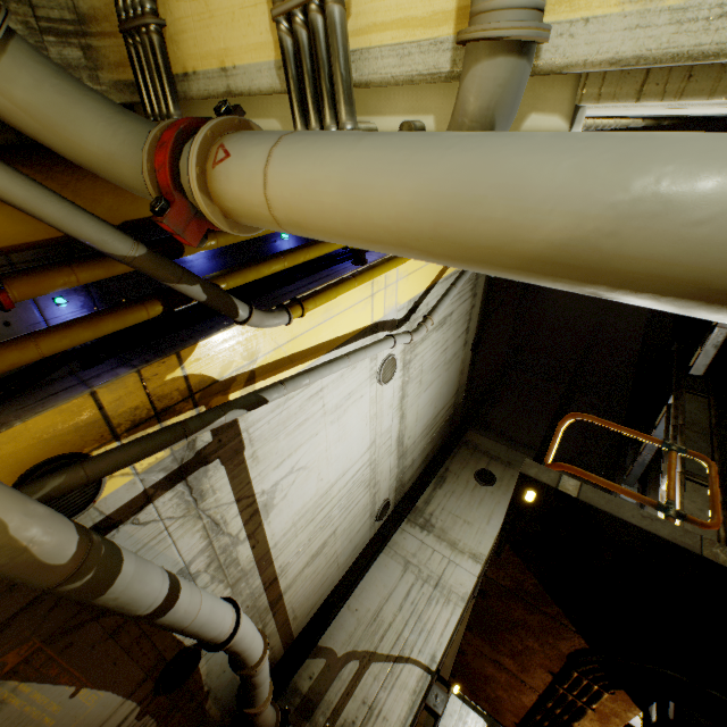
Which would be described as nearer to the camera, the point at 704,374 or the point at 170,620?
the point at 170,620

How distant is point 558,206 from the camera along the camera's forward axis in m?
1.11

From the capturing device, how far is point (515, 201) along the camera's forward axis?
117 cm

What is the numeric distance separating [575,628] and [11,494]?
561 centimetres

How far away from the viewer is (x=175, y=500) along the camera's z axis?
5.06m

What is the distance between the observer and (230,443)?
18.2ft

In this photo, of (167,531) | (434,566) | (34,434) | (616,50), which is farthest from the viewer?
(434,566)

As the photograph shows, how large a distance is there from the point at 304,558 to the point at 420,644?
170 inches

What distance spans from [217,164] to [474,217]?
4.83ft

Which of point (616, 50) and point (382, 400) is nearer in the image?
point (616, 50)

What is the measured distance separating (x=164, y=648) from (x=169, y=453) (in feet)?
11.9

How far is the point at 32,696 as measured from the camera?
169 inches

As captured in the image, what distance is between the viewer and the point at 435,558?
11.8 metres

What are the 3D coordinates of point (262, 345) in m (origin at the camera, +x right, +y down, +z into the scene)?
(-1.51, -0.26, 5.45)

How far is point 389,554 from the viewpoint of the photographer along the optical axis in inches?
471

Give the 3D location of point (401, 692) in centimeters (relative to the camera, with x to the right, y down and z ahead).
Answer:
(95, 821, 907)

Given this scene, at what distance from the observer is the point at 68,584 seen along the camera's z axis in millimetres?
2938

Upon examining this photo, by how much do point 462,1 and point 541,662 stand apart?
22.2ft

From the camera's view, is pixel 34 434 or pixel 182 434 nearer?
pixel 34 434

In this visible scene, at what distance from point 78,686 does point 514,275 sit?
713 cm

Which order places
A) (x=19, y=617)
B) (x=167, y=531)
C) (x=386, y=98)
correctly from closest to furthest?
1. (x=386, y=98)
2. (x=19, y=617)
3. (x=167, y=531)

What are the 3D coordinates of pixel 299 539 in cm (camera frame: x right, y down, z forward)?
(-146, 398, 825)

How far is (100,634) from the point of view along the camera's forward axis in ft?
15.7
